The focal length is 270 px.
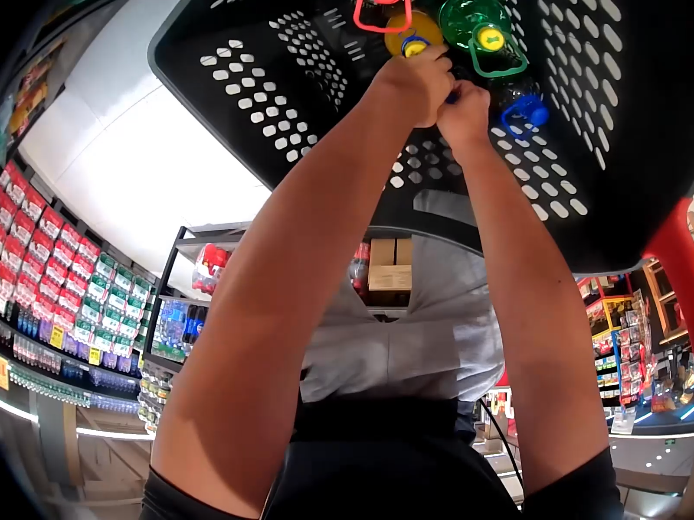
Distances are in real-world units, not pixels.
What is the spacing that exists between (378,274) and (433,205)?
0.564m

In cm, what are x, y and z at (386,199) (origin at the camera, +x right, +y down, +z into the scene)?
(5.7, -9.0, 38.5)

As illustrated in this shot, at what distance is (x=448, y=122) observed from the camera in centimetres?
26.4

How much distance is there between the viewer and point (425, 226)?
0.359 meters

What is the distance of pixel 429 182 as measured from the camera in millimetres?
354

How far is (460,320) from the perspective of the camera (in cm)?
33.3

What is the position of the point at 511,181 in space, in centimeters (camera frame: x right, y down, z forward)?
(15.7, -7.7, 21.3)

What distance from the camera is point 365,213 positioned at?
0.171 meters

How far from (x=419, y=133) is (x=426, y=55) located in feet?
0.664

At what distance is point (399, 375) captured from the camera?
0.330 metres

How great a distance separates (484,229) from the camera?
0.759 ft

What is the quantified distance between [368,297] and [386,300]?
0.265 feet

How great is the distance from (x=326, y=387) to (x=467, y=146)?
380 mm

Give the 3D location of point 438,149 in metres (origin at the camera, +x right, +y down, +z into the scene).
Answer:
(0.138, -0.171, 0.369)

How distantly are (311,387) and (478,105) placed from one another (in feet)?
1.497

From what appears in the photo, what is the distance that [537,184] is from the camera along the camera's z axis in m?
0.265

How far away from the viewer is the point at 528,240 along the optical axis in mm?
183
